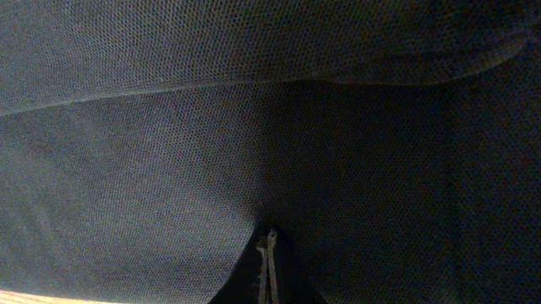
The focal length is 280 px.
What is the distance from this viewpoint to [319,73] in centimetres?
7.3

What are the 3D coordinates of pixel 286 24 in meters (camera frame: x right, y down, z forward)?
(0.005, -0.032, 0.070)

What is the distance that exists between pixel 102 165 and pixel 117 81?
0.033 metres

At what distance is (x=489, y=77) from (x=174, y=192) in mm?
96

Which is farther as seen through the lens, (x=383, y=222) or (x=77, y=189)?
(x=77, y=189)

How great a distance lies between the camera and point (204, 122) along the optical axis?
86 millimetres

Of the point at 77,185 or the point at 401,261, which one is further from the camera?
the point at 77,185

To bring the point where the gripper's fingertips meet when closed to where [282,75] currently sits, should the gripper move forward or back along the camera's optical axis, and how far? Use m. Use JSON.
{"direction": "back", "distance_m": 0.020}

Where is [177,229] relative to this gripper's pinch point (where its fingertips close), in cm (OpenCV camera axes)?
(-3.3, -0.6, 0.5)

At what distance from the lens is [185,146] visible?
0.289 ft

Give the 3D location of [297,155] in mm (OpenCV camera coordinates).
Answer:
(9, 2, 84)

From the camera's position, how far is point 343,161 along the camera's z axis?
3.18 inches

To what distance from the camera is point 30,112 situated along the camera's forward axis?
102mm

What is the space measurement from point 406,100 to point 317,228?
0.151 feet

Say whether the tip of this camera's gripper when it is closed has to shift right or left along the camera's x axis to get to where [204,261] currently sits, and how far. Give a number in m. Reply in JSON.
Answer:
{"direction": "left", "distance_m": 0.023}

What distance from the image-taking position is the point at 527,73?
6.4 cm

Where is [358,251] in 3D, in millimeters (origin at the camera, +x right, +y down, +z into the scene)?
(28, 31, 85)

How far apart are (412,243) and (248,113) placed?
2.47 inches

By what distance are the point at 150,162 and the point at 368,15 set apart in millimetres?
78

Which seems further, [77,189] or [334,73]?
[77,189]

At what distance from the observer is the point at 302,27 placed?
0.070m

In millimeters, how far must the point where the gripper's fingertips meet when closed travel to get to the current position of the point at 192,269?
31

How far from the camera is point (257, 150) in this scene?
0.282 feet

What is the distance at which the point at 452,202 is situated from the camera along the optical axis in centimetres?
7.6

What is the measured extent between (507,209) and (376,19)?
6.0 centimetres
